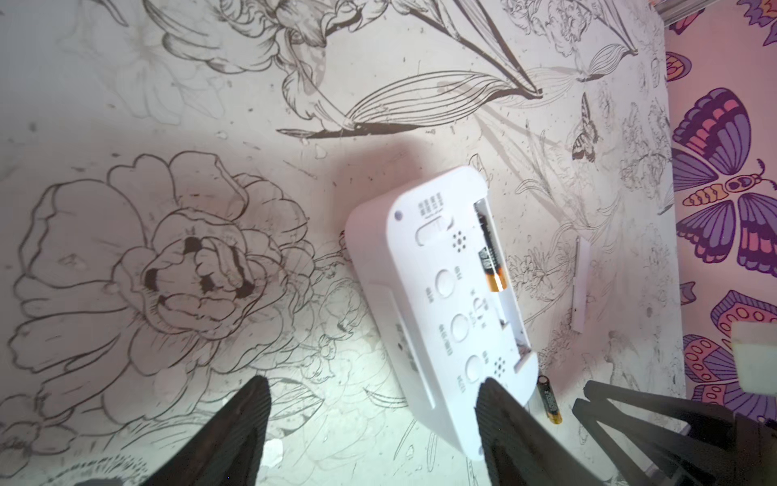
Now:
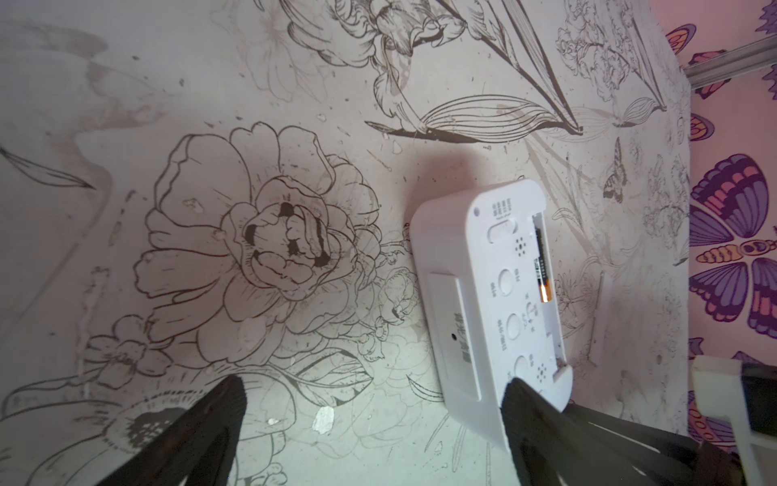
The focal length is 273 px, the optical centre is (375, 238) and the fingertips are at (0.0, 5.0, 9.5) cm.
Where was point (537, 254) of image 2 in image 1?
[483, 244]
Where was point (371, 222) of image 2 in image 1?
[300, 238]
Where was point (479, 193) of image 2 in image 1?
[401, 194]
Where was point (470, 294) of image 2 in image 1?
[404, 304]
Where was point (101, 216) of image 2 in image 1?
out of view
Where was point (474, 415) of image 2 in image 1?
[434, 421]
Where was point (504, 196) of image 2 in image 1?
[433, 191]
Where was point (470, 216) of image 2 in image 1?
[391, 223]
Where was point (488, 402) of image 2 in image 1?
[441, 410]
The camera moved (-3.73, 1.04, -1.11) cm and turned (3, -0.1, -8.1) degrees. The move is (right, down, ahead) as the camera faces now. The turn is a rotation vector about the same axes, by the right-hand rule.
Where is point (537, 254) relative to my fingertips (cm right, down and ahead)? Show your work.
Match in image 1: (483, 244)
Lens distortion: small
With the camera's turn undone = (483, 244) rotated by (-3, 0.1, 8.1) degrees = (481, 274)
Shift in x = 481 - 537 = -56 px
Pixels from centre = 481 - 375 = 106 px
Depth = (focal length * move right - pixels from centre * move ahead) / shift = (273 * (-3.73) - 106 * (-1.11)) / (-56) = (-1018.29 - (-117.66)) / (-56) = -900.63 / (-56) = 16.1 cm
Right of the camera = (x - centre x) * depth / focal length = (537 - 375) * 16.1 / 273 = 9.6 cm
Down from the camera = (y - centre y) * depth / focal length = (254 - 238) * 16.1 / 273 = 0.9 cm
Offset = (right, down, depth) - fingertips = (9.6, 0.9, 16.1) - (0.0, 5.0, 9.5) = (9.6, -4.1, 6.6) cm
Between the fingers? no
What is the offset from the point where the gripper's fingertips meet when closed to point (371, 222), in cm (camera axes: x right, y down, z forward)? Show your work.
Match in image 1: (300, 238)
Lens distortion: small
With the camera's turn undone = (300, 238) rotated by (-3, 0.1, 8.1) degrees = (300, 242)
Shift in x = 300 - 371 = -71 px
Pixels from centre = 300 - 375 = -75 px
Depth = (focal length * move right - pixels from centre * move ahead) / shift = (273 * (-3.73) - (-75) * (-1.11)) / (-71) = (-1018.29 - 83.25) / (-71) = -1101.54 / (-71) = 15.5 cm
Right of the camera = (x - centre x) * depth / focal length = (371 - 375) * 15.5 / 273 = -0.2 cm
Down from the camera = (y - centre y) * depth / focal length = (222 - 238) * 15.5 / 273 = -0.9 cm
Offset = (right, down, depth) - fingertips = (-0.2, -0.9, 15.5) - (0.0, 5.0, 9.5) = (-0.2, -5.9, 6.0) cm
Between the fingers? no
